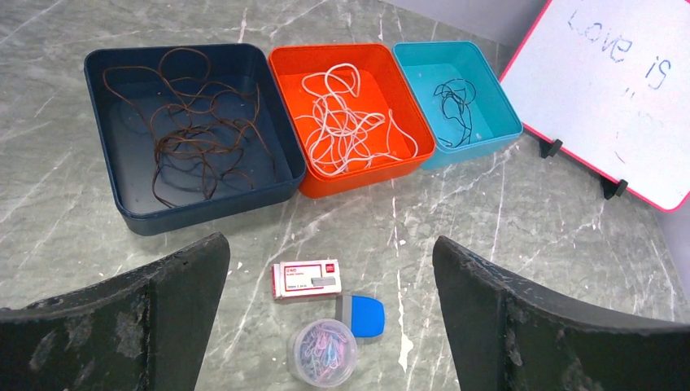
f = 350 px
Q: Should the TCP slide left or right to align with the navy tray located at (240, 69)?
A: left
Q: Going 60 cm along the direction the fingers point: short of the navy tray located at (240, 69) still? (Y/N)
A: N
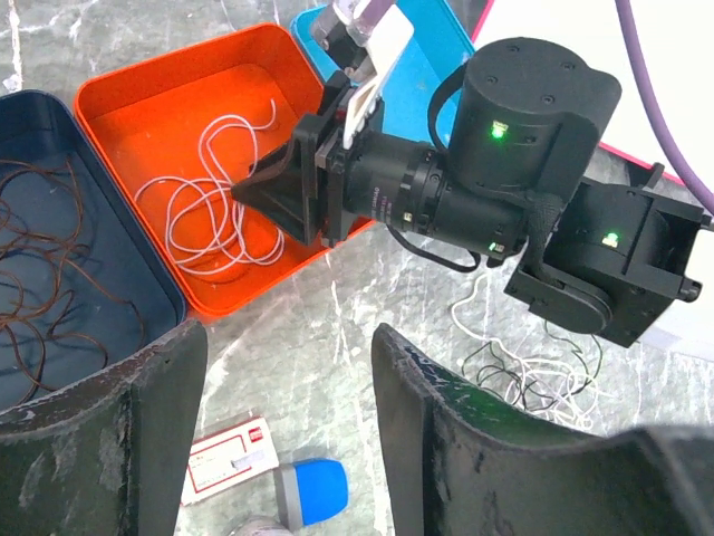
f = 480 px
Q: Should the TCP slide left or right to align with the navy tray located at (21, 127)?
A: left
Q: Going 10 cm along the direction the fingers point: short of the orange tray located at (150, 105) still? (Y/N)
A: Y
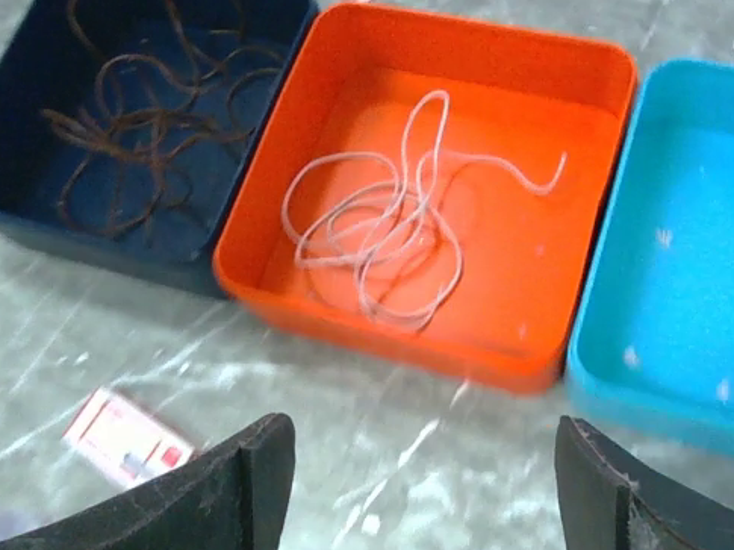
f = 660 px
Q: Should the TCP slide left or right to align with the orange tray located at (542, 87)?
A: right
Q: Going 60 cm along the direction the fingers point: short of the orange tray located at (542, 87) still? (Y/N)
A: N
